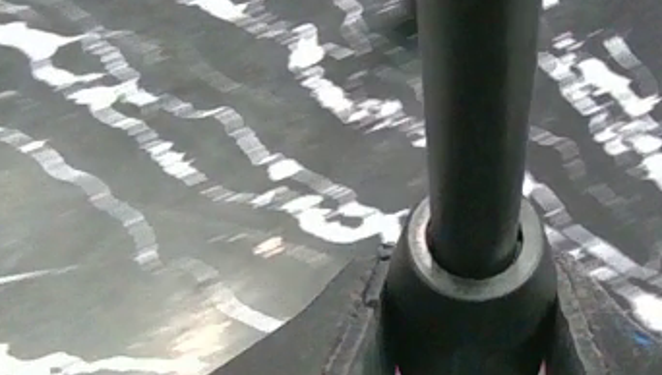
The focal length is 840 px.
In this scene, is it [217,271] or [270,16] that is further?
[270,16]

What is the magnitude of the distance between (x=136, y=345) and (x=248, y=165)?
76 millimetres

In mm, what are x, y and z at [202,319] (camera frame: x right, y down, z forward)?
(-39, 42, 277)

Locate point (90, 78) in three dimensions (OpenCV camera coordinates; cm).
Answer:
(-8.3, -3.9, 31.6)

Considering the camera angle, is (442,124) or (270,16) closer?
(442,124)

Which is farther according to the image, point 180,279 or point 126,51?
point 126,51

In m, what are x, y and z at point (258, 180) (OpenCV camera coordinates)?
(-0.024, -0.003, 0.309)

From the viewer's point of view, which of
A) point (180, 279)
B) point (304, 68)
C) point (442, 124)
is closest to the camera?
point (442, 124)

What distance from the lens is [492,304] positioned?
0.341ft

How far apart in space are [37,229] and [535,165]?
0.608ft

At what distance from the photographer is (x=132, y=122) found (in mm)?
310

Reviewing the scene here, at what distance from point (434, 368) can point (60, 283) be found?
0.185 metres

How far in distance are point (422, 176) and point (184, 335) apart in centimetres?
10.7

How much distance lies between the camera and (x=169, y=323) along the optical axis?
27.4 cm

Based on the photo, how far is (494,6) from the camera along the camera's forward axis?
7.2 cm

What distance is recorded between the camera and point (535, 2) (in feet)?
0.245

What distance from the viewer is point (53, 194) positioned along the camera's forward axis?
290 millimetres

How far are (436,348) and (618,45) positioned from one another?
321mm

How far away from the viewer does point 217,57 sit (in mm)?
333

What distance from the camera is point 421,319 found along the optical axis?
109 mm

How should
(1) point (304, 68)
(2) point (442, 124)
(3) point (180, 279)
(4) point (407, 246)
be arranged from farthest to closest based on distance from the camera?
(1) point (304, 68) → (3) point (180, 279) → (4) point (407, 246) → (2) point (442, 124)

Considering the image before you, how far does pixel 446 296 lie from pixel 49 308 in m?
0.193

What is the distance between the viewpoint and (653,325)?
0.311 metres
